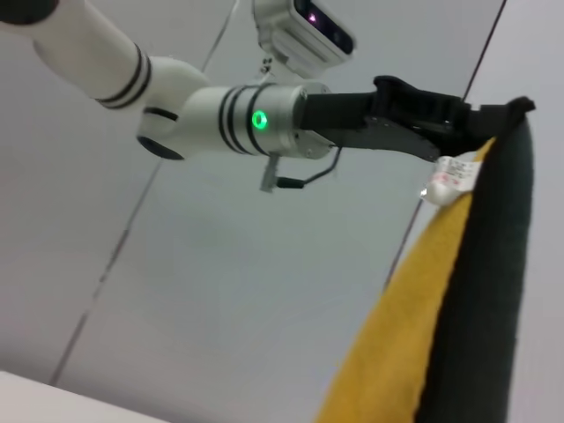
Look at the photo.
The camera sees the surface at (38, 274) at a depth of 24.3 inches.
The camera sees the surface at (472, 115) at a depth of 13.4 inches.
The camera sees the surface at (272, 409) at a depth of 30.1 inches.
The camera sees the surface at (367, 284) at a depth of 32.0 inches.
